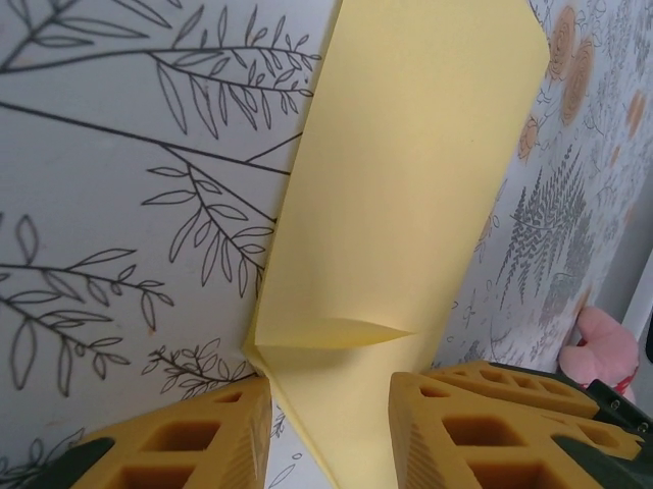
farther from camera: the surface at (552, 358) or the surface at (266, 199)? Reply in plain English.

Comparing the surface at (266, 199) and the surface at (552, 358), the more distant object is the surface at (552, 358).

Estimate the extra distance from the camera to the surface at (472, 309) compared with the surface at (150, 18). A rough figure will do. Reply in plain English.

The distance from the camera to the surface at (472, 309) exceeds that to the surface at (150, 18) by 0.13 m.

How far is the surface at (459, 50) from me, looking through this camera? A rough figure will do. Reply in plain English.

The surface at (459, 50) appears at a camera distance of 0.11 m.

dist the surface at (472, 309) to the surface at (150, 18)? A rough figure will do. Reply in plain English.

The distance of the surface at (472, 309) from the surface at (150, 18) is about 0.17 m.

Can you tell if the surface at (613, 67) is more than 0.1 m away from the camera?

Yep.

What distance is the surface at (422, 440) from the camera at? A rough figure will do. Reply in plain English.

Relative to the camera, the surface at (422, 440) sits at a depth of 0.07 m.

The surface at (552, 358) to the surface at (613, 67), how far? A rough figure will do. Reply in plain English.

The Euclidean distance from the surface at (552, 358) to the surface at (613, 67) measures 0.30 m.

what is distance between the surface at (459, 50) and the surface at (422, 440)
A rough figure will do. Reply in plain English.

In the real scene, the surface at (459, 50) and the surface at (422, 440) are separated by 0.10 m, point to point.

